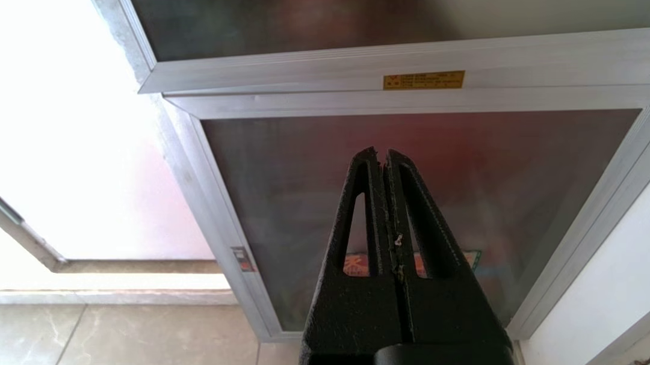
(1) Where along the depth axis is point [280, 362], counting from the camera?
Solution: 1160 millimetres
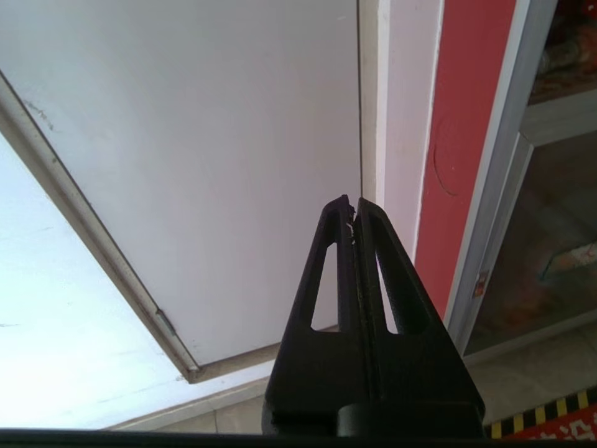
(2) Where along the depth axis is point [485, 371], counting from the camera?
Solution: 1229 millimetres
